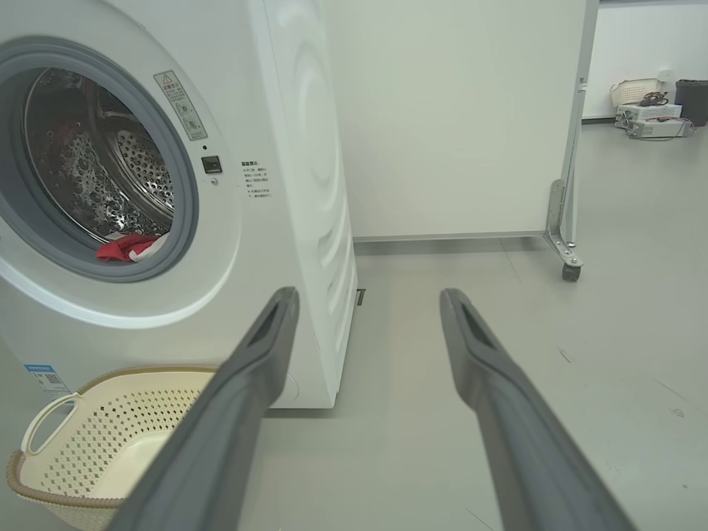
### Note to self: check how much farther the dark bin at x=698, y=100 is from the camera than the white panel at x=459, y=117. A rough figure will do. Use a full sentence.
The range offset of the dark bin at x=698, y=100 beyond the white panel at x=459, y=117 is 1603 mm.

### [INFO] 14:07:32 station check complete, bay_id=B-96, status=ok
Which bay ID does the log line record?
The log line records bay ID B-96.

### From the camera's point of view, is the point at x=499, y=96 or the point at x=355, y=221 farther away? Use a full sentence.
Of the point at x=355, y=221 and the point at x=499, y=96, the one sitting further away is the point at x=355, y=221.

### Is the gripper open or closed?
Wide open

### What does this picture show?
A two-fingered gripper faces an open front-loading washing machine with a cream basket on the floor beneath it and a white board on a wheeled stand nearby.

### The castor at x=571, y=271 vs the point at x=93, y=271: is the first one nearer the camera?
no

### Which is closer to where the photo was taken from, the point at x=28, y=26 or the point at x=667, y=30? Use a full sentence.
Out of the point at x=28, y=26 and the point at x=667, y=30, closest to the camera is the point at x=28, y=26.

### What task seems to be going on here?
Unloading laundry from a washing machine

